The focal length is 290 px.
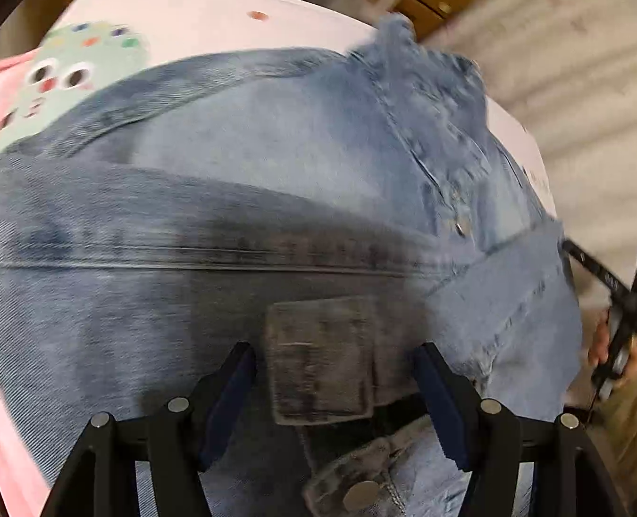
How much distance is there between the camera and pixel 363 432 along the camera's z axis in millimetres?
128

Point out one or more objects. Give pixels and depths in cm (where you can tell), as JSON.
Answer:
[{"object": "metal button", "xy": [360, 495]}, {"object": "denim jacket", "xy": [221, 200], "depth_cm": 11.6}, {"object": "sleeve cuff", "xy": [322, 360], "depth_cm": 10.5}]

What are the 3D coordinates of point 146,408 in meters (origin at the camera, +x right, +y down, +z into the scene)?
(-0.069, 0.057, 0.089)

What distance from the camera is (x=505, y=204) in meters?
0.249

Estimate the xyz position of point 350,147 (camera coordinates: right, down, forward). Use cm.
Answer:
(1.8, -6.6, 16.3)

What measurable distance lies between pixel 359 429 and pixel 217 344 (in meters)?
0.082

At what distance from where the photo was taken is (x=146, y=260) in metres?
0.098

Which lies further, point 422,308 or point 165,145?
point 422,308

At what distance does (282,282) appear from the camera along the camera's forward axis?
125mm

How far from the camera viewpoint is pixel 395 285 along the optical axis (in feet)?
0.501

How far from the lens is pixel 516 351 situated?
20.1 cm

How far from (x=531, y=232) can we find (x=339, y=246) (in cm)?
26.5

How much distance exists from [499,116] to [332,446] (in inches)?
16.97

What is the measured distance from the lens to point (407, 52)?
0.612 feet

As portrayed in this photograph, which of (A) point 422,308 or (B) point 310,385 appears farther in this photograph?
(A) point 422,308

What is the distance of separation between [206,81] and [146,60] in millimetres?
47

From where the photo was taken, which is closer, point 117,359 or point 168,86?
point 117,359

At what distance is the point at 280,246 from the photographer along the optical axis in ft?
0.416
